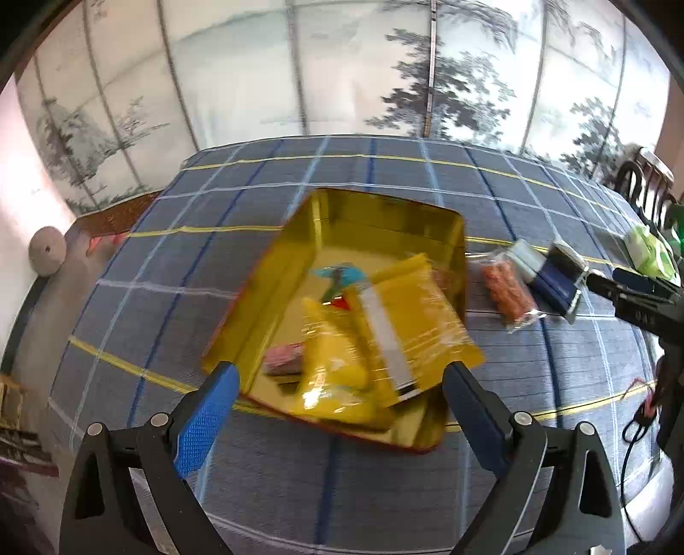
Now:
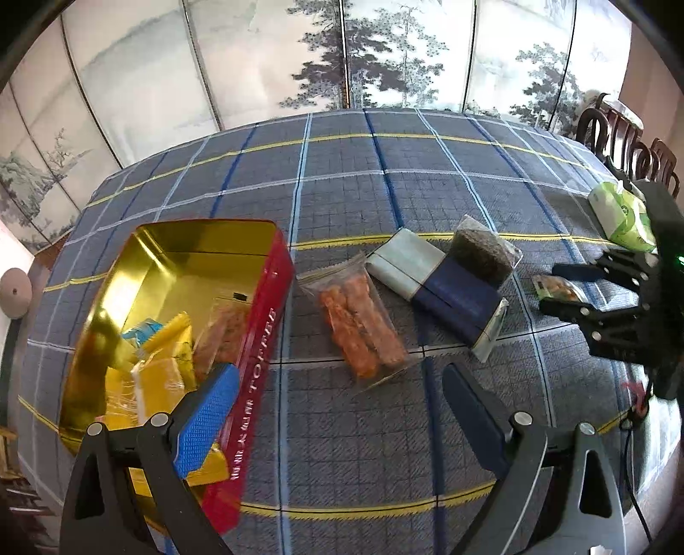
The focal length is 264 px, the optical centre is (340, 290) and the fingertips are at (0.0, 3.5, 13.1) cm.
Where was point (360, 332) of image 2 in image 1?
[512, 293]
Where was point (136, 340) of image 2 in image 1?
[340, 276]
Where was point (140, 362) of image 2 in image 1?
[369, 289]
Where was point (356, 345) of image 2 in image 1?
[511, 300]
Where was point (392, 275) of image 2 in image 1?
[520, 264]
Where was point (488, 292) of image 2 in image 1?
[570, 284]
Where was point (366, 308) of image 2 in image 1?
[514, 279]
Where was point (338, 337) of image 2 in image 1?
[499, 294]
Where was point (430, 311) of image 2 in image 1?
[540, 291]
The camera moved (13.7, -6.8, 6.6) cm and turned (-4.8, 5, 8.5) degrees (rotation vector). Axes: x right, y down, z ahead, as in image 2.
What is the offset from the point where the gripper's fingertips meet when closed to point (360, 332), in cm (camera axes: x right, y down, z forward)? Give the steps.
In image 1: (512, 293)
Lens distortion: too large to triangulate
Depth ≈ 17.3 cm
Right of the camera = (x - centre x) × depth / focal length = (360 - 340) × 17.3 / 264 = 1.3 cm
Down from the camera = (y - centre y) × depth / focal length = (332 - 290) × 17.3 / 264 = 2.8 cm
Offset = (right, down, depth) - fingertips = (1.3, 2.8, 17.3) - (0.0, 3.5, 13.1) = (1.3, -0.7, 4.2) cm
Would closing now pinch that exact spot? no
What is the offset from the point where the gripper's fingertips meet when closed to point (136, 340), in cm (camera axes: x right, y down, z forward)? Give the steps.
In image 1: (340, 276)
Lens distortion: too large to triangulate
Depth ≈ 15.7 cm
Right of the camera ≈ -15.9 cm
Down from the camera ≈ 3.9 cm
Offset = (right, down, depth) - fingertips = (-15.9, 3.9, 15.7) - (0.0, 3.5, 13.1) = (-15.9, 0.4, 2.6) cm
Would closing now pinch that exact spot? no
